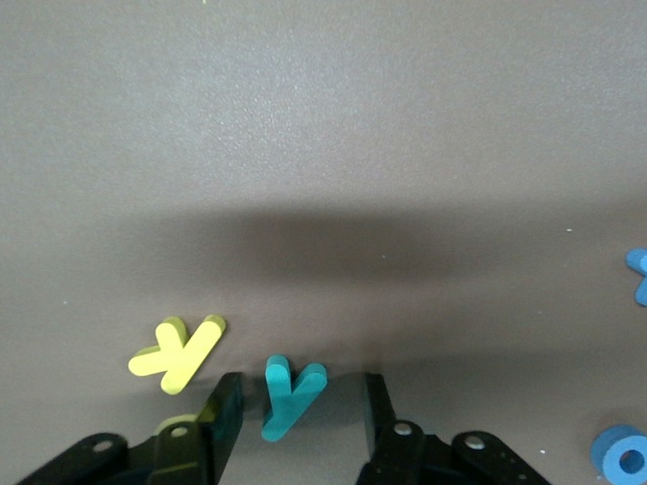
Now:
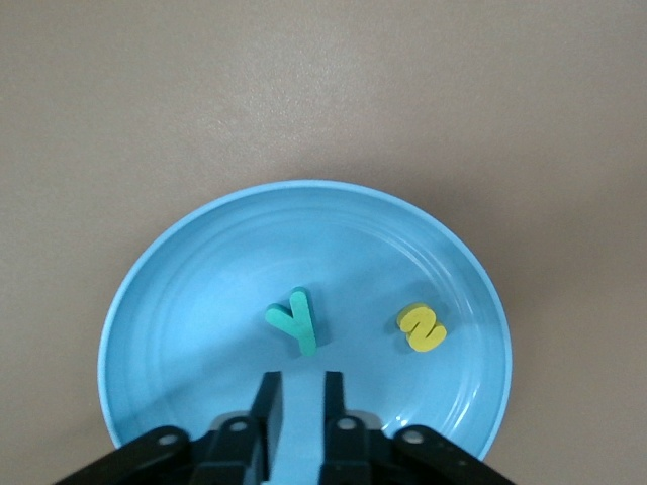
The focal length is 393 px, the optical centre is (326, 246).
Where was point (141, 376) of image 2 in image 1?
out of view
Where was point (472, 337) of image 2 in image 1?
out of view
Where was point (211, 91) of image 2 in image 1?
out of view
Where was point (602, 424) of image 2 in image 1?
out of view
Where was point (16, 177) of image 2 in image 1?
out of view
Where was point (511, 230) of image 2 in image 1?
out of view
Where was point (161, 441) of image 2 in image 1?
on the gripper
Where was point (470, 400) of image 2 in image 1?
out of view
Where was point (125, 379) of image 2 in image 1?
out of view
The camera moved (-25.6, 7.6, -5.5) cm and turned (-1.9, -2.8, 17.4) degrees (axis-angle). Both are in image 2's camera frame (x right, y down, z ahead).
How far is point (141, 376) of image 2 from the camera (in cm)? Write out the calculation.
In image 1: out of view, so can't triangulate
Estimated depth ≈ 19.2 cm
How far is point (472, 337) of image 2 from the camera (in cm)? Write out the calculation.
In image 1: out of view, so can't triangulate
Estimated depth ≈ 19.9 cm
